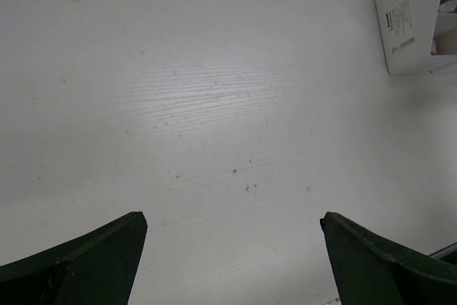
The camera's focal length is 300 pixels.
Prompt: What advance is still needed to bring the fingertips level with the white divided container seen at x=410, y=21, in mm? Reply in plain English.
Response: Along where the gripper points, the separation between its tips and the white divided container seen at x=410, y=21 is 363 mm.

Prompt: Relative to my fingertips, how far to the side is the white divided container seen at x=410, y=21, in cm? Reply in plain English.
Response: The left/right displacement of the white divided container seen at x=410, y=21 relative to the tool tip is 24.1 cm right.

